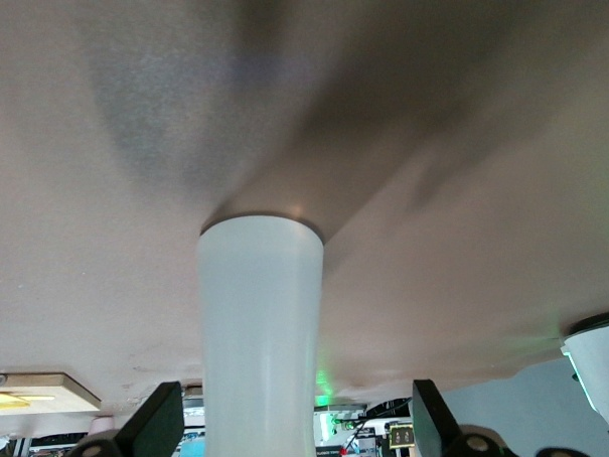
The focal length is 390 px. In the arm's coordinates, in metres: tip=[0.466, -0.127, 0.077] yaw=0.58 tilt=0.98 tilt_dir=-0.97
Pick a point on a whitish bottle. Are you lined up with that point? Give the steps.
Whitish bottle: pixel (263, 363)
Where the gripper would land if lowered straight down: (295, 216)
Gap right in the picture: about -0.018 m
Gap up in the picture: about -0.016 m
Picture right, in the arm's axes = (cos(yaw), sin(yaw)) = (cos(0.58), sin(0.58)) = (0.836, 0.548)
Picture up, in the arm's axes = (-sin(yaw), cos(yaw)) = (-0.548, 0.836)
Move = gap right * picture right + gap up * picture up = -0.018 * (0.836, 0.548) + (-0.016) * (-0.548, 0.836) = (-0.006, -0.023) m
Target = tip + move = (0.466, -0.127) + (-0.006, -0.023) = (0.460, -0.150) m
Distance to move = sqrt((-0.006)^2 + (-0.023)^2) = 0.024 m
Lined up (within 0.02 m)? 0.024 >= 0.02, so no
